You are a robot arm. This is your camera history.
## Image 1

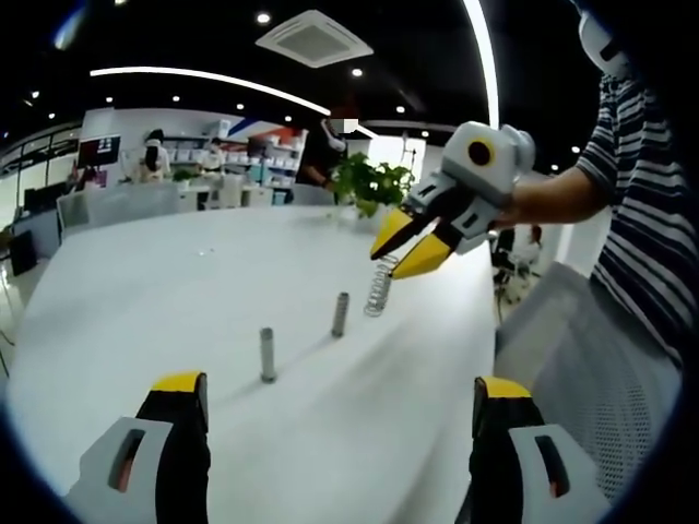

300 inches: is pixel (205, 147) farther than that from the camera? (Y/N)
N
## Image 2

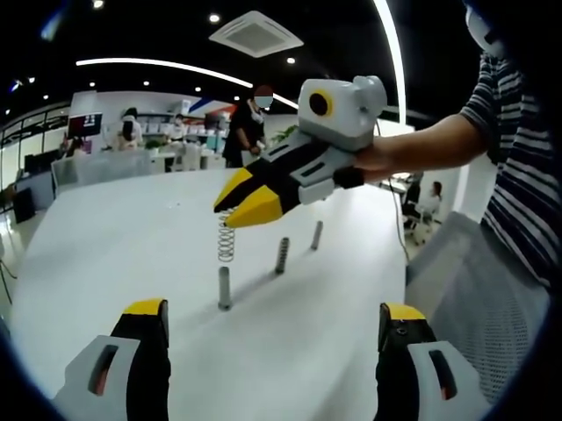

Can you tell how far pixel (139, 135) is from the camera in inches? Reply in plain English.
It's roughly 66.9 inches from the lens.
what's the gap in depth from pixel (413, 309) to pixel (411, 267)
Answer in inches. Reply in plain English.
Approximately 9.9 inches.
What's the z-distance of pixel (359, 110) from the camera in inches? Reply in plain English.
About 5.2 inches.
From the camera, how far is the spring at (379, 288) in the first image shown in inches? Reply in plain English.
7.2 inches.
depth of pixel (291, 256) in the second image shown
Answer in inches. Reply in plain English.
13.1 inches from the camera.
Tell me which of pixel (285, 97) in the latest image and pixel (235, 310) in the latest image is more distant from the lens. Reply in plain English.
I think pixel (285, 97) in the latest image.
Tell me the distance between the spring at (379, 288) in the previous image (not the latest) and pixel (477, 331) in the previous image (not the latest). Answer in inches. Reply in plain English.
Around 10.3 inches.
